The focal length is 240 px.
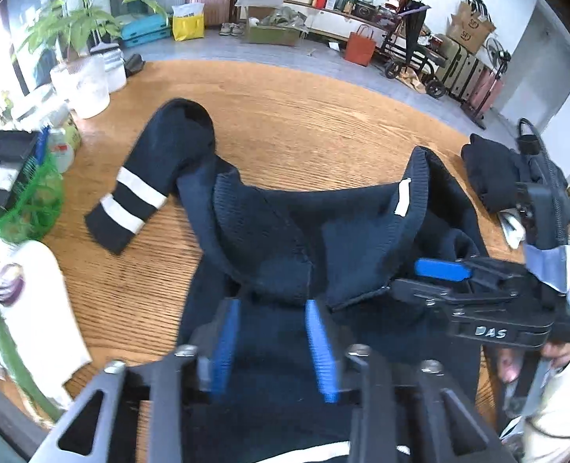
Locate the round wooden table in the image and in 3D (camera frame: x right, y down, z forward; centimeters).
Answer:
[295, 114], at (2.5, -25.6, 49.2)

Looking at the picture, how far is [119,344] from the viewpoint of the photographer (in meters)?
0.245

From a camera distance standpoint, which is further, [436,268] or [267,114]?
[267,114]

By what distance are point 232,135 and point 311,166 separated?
6.35 inches

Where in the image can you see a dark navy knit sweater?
(326, 228)

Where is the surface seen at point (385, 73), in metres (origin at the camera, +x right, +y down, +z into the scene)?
(0.847, -1.312, 1.585)

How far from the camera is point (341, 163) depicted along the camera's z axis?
445 millimetres

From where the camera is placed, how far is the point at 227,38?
156.9 centimetres

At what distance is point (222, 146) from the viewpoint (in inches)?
16.58

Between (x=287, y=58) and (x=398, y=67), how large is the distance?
956 mm

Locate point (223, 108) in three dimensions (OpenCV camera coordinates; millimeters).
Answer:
(-129, -268, 469)

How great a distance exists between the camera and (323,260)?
0.281 metres

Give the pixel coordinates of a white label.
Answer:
(402, 203)

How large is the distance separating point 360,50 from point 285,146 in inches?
70.08

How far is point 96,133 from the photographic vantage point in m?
0.391

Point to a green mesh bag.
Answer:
[27, 205]

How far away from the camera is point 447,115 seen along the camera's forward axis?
160.6cm

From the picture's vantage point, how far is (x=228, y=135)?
0.435 meters

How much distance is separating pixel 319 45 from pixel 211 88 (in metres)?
1.867

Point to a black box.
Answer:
[0,169]

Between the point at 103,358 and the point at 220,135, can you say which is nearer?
the point at 103,358

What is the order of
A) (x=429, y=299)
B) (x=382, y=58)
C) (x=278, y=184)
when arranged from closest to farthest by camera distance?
(x=429, y=299), (x=278, y=184), (x=382, y=58)
